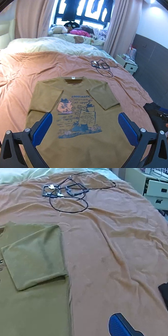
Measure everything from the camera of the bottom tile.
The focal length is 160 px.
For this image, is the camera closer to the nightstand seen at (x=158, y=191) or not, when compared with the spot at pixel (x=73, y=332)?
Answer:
No.
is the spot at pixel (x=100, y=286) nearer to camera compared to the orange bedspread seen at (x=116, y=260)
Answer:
Yes.
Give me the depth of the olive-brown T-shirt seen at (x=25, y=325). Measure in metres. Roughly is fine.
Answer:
About 0.33 metres.
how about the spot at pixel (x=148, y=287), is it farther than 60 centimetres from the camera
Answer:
No.
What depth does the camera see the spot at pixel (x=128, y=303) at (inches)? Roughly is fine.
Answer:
About 16 inches.
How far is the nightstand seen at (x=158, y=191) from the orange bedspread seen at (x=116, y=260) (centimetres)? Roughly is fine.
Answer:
About 116 centimetres.
